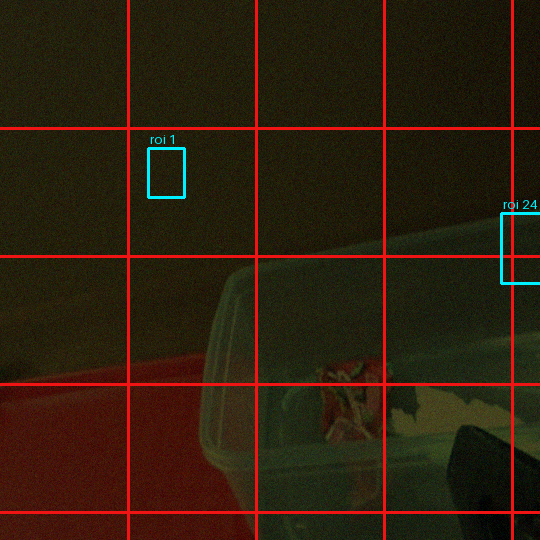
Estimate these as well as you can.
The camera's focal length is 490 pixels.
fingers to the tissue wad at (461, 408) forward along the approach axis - 155 mm
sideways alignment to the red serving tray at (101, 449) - 91 mm to the left
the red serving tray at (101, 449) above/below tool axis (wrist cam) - 215 mm down
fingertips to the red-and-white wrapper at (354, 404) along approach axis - 194 mm
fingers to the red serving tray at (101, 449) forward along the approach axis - 215 mm
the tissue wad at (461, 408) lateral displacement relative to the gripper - 144 mm to the right
